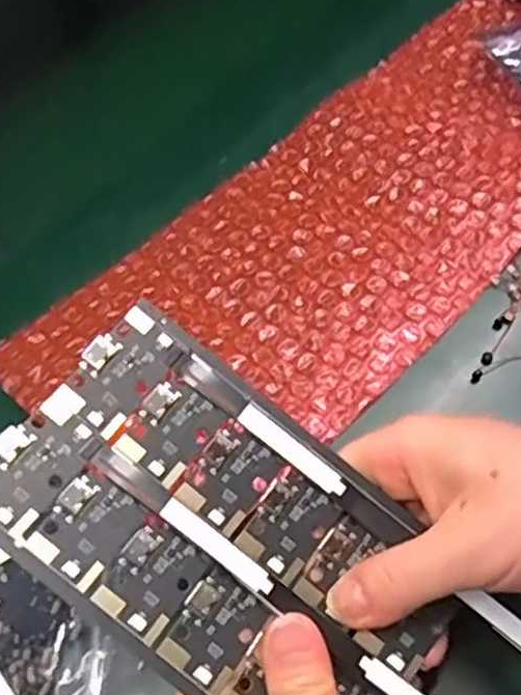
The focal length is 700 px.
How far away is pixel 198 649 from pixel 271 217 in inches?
8.69

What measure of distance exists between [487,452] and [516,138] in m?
0.23

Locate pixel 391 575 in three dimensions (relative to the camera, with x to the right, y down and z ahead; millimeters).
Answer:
(36, 63, 191)

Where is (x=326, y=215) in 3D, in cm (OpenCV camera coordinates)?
(3.3, -6.6, 35.1)

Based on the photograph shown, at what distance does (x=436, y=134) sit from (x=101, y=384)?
0.25m

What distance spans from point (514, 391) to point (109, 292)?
7.38 inches

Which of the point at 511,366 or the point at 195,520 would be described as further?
the point at 511,366

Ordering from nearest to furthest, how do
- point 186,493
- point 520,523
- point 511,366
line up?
point 520,523
point 186,493
point 511,366

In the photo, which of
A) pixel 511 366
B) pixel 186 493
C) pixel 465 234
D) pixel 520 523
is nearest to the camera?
pixel 520 523

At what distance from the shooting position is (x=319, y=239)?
34.1cm

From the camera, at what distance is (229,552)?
7.77 inches

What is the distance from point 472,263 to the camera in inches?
12.78

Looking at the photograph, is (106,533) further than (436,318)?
No

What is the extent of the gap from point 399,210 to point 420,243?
0.02 metres

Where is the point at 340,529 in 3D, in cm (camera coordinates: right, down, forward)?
(2.4, 5.5, 20.8)

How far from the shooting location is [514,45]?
39.5 centimetres

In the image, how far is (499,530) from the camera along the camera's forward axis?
183 mm

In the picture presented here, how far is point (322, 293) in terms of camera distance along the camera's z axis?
0.32 m

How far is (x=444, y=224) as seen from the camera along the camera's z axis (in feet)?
1.11

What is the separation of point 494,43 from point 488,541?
0.31 meters

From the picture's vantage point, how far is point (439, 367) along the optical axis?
0.30 metres

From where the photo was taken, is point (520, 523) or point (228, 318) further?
point (228, 318)

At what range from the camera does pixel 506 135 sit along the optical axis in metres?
0.37
